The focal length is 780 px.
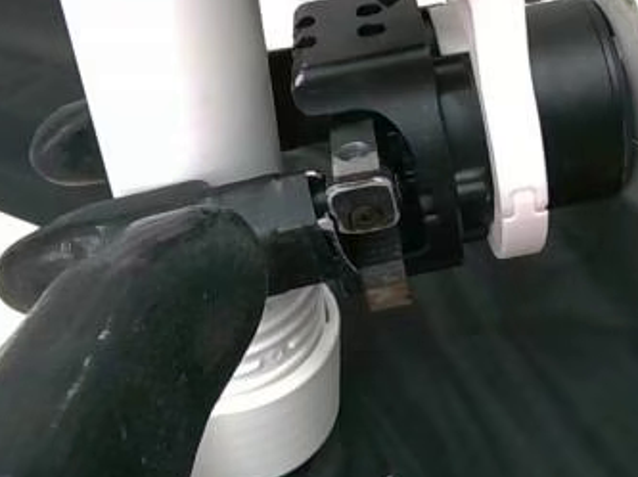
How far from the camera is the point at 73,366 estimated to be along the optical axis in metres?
0.066

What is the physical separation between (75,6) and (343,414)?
4.68 inches

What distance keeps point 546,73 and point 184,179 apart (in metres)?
0.072

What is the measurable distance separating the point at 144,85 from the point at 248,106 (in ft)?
0.063

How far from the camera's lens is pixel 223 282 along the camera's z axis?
90 mm

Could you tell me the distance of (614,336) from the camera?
211 mm

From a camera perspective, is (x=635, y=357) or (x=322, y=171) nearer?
(x=322, y=171)

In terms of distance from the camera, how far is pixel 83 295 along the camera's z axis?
0.073 metres

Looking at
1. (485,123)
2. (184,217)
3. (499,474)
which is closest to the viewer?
(184,217)

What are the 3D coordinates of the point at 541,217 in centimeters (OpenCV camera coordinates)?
(4.2, -0.4, 14.2)

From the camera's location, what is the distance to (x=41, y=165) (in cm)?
18.3

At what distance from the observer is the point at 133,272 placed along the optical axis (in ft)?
0.253

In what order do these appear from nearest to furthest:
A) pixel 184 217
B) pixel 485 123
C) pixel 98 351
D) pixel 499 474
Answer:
pixel 98 351 < pixel 184 217 < pixel 485 123 < pixel 499 474

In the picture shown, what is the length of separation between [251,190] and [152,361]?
7.4 centimetres

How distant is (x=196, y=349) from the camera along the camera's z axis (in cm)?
8.2

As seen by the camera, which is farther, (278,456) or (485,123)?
(278,456)

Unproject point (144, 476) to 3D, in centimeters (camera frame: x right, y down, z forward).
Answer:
(-1.5, 2.0, 7.0)

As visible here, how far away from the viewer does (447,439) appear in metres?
0.194

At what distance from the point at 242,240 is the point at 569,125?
7.7 cm

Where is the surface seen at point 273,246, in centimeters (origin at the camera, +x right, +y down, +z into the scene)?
(-0.8, 0.1, 13.9)

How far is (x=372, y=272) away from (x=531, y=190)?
1.30 inches

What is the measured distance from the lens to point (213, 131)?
0.147 m

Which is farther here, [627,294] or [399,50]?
[627,294]
